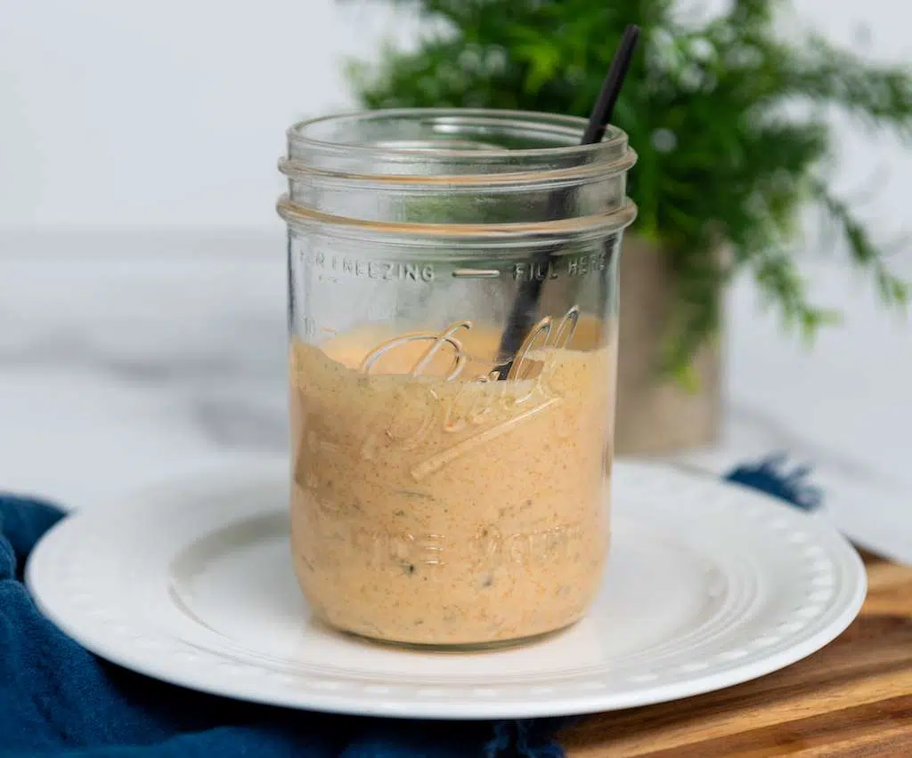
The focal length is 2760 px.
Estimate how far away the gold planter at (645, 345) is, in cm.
92.4
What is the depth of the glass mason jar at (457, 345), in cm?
64.9
